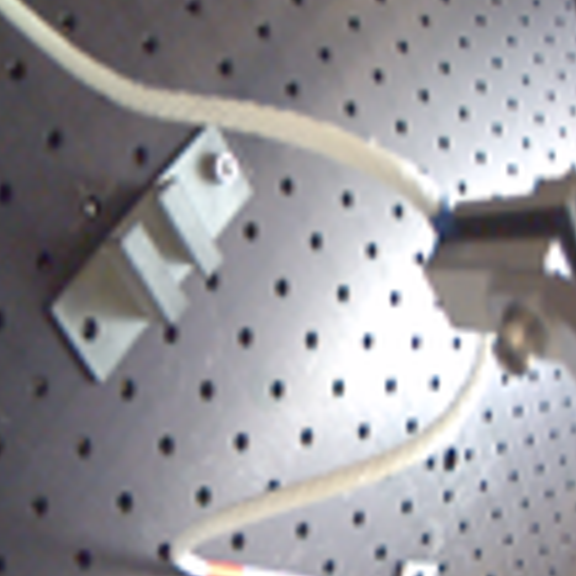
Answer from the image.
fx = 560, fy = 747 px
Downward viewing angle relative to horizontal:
57°
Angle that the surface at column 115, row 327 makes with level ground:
1°
